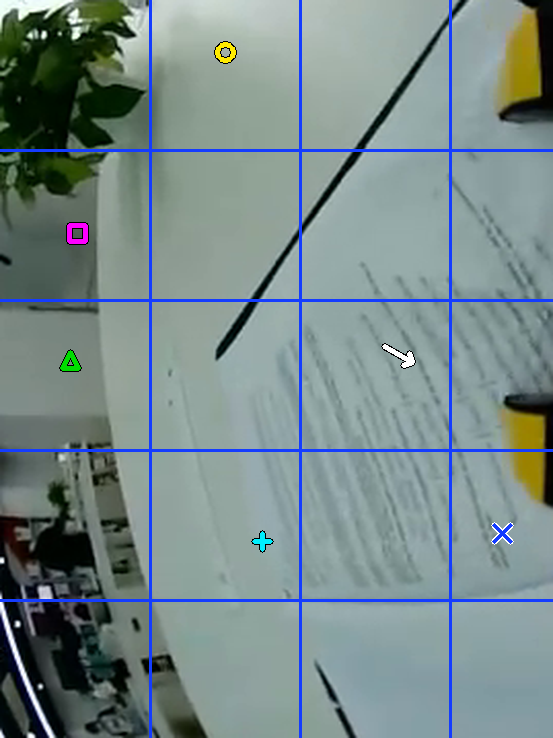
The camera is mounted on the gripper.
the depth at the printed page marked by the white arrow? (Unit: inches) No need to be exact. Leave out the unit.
6

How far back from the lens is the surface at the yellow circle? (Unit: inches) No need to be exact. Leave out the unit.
12

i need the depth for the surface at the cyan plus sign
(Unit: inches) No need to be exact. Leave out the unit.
12

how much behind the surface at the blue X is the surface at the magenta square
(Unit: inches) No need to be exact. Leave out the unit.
105

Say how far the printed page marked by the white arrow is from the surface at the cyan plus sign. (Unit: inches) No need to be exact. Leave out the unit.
9

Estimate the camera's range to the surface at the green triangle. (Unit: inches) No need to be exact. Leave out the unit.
103

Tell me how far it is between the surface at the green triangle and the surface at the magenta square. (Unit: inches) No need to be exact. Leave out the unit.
37

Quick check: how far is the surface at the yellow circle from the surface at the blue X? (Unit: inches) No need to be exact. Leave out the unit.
16

